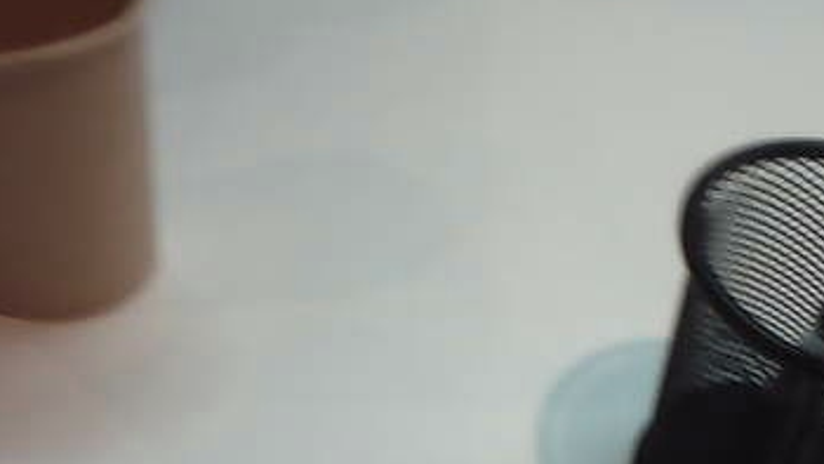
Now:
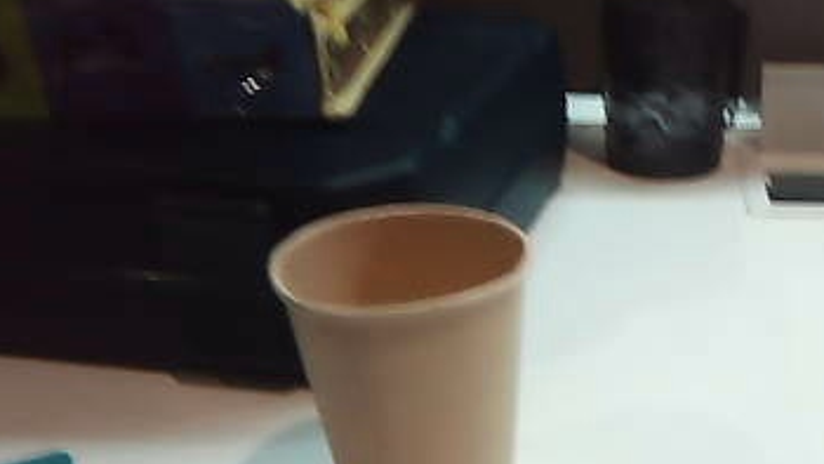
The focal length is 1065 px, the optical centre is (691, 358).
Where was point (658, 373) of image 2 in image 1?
[337, 110]
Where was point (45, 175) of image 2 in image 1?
out of view
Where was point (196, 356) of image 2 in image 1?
out of view
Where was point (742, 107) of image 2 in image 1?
out of view
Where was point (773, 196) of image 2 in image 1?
out of view
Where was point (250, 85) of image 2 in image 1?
out of view
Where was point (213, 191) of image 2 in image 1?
out of view
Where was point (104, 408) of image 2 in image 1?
out of view
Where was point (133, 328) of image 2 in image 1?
out of view
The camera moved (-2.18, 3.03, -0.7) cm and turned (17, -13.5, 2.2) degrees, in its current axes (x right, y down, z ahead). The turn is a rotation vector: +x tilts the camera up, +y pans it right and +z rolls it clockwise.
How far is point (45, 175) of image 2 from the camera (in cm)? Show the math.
In image 1: out of view, so can't triangulate
Estimated depth ≈ 39.9 cm
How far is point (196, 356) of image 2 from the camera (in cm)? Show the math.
In image 1: out of view, so can't triangulate
Estimated depth ≈ 42.9 cm
